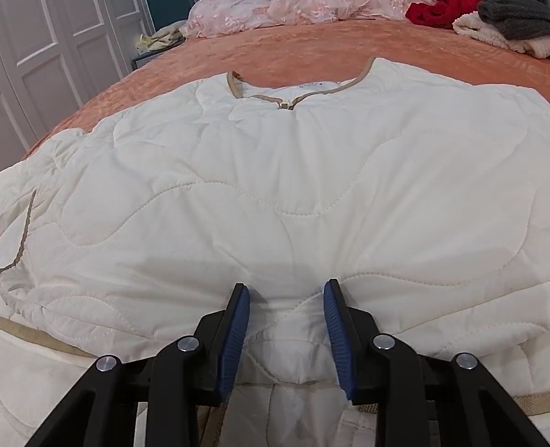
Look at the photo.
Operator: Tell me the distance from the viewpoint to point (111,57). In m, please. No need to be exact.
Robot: 1.27 meters
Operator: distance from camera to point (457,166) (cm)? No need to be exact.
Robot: 13 centimeters
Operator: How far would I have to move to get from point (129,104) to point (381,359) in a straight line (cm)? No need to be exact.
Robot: 55 centimeters
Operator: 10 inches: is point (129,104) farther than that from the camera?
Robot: Yes
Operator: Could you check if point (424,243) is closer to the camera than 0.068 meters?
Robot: No
